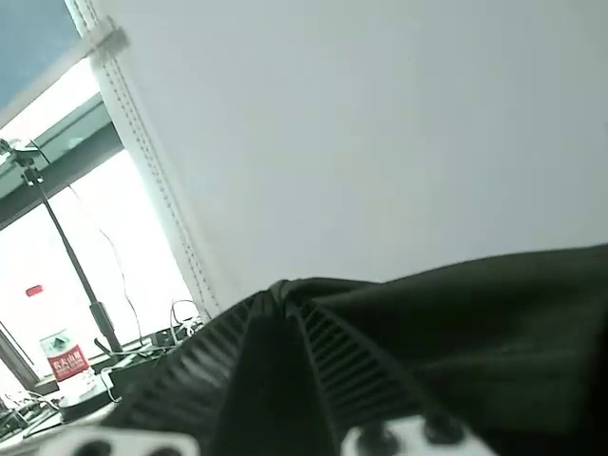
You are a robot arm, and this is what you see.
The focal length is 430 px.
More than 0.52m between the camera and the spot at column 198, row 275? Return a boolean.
True
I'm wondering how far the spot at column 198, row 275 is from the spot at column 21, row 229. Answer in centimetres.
61.6
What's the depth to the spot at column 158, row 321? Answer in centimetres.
93.9
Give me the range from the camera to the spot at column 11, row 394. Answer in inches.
43.5
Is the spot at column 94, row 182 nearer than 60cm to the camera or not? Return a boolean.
False
